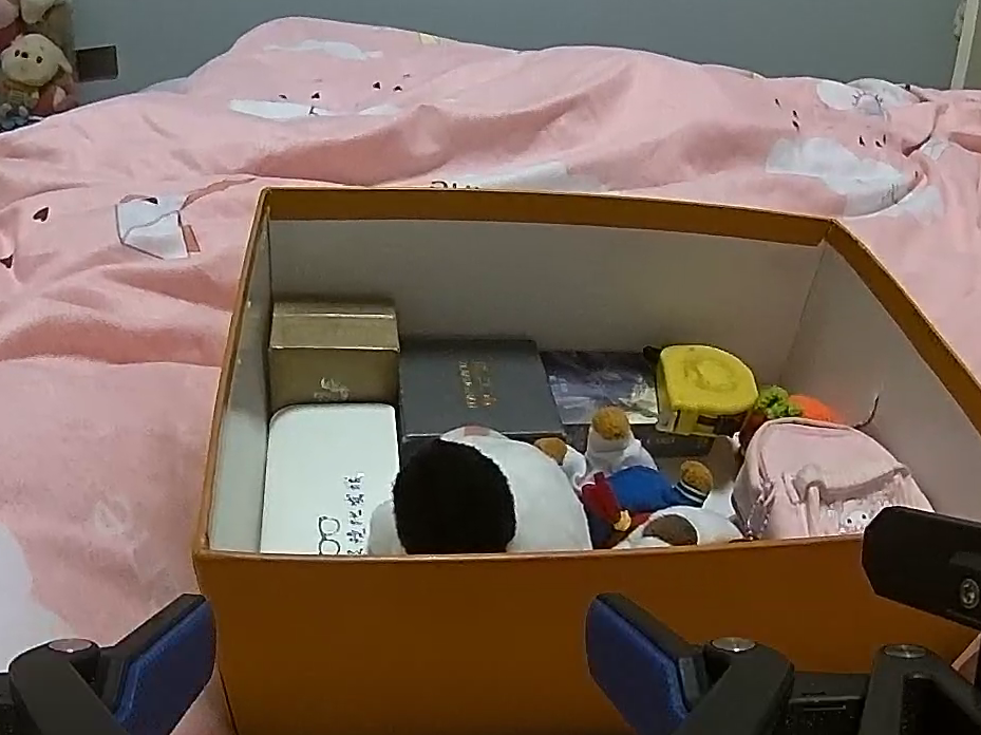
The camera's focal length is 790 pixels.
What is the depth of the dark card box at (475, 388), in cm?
38.2
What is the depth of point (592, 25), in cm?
176.4
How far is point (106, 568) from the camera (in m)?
0.215
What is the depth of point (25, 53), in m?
1.659
